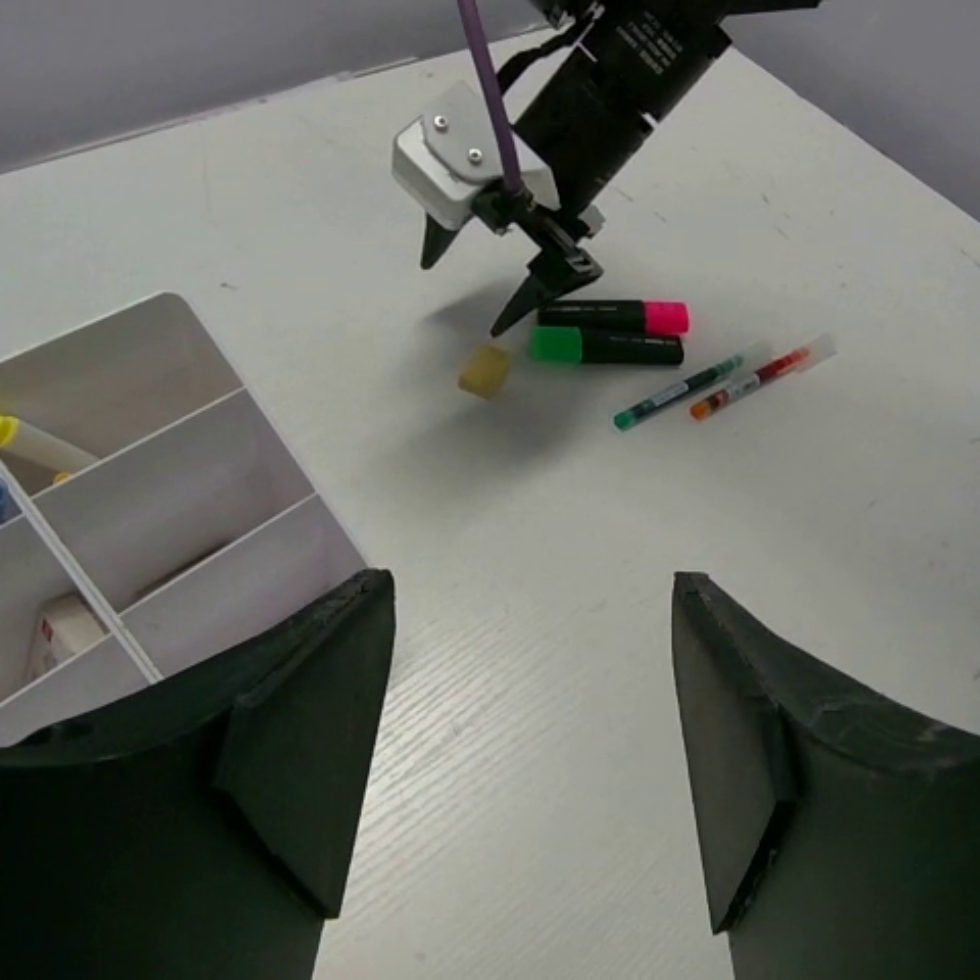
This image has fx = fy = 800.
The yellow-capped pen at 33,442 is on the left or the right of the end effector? Relative to the end effector, the yellow-capped pen at 33,442 falls on the left.
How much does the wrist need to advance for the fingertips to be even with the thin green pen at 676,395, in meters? Along the tool axis, the thin green pen at 676,395 sits beyond the tool tip by 0.308 m.
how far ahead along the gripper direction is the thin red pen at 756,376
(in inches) Along the tool axis, the thin red pen at 756,376 sits beyond the tool tip by 13.3 in.
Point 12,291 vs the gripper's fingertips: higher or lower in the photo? In the photo, point 12,291 appears higher than the gripper's fingertips.
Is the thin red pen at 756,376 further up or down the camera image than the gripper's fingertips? In the camera image, the thin red pen at 756,376 appears further up.
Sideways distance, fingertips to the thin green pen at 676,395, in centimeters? The left/right displacement of the thin green pen at 676,395 relative to the tool tip is 8.1 cm right.
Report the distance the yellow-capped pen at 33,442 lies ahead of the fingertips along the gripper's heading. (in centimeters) Only counting the approach direction, the yellow-capped pen at 33,442 is forward of the fingertip plane by 14.1 cm.
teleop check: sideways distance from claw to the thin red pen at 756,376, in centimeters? The sideways correction needed to align the end effector with the thin red pen at 756,376 is 14.1 cm right.
